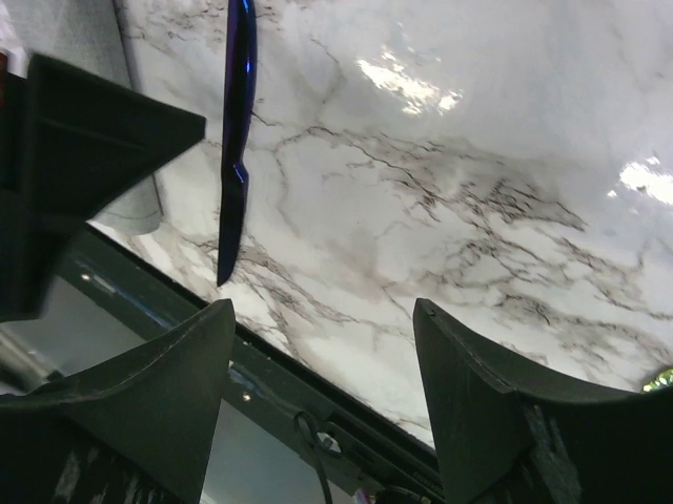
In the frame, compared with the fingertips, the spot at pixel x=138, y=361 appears lower.
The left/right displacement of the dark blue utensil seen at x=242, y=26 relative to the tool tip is 0.04 metres to the left.
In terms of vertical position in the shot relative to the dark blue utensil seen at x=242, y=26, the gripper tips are further down.
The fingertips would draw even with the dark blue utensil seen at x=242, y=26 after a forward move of 0.13 metres.
